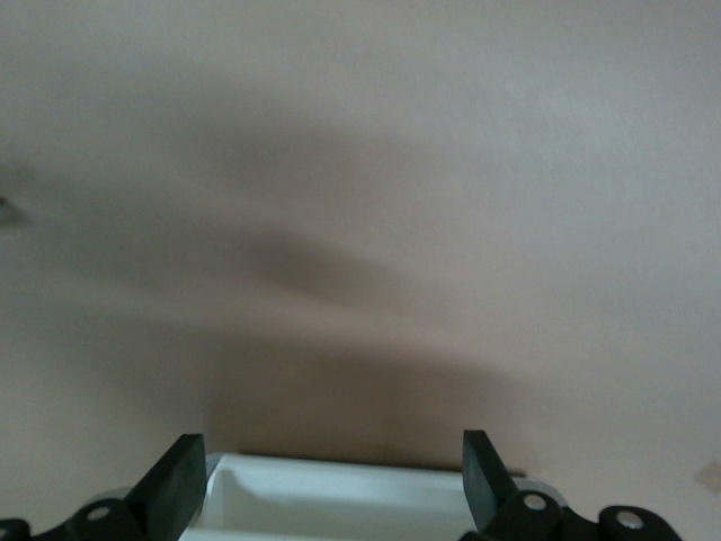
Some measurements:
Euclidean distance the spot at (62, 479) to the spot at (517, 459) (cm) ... 38.1
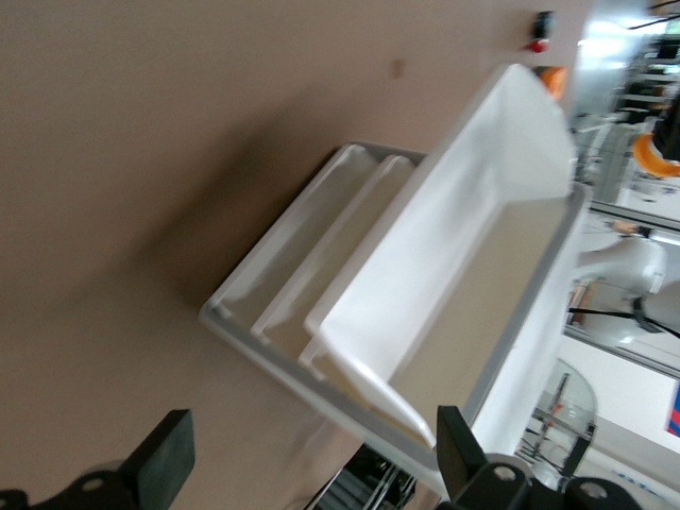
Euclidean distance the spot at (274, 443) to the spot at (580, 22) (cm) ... 132.5
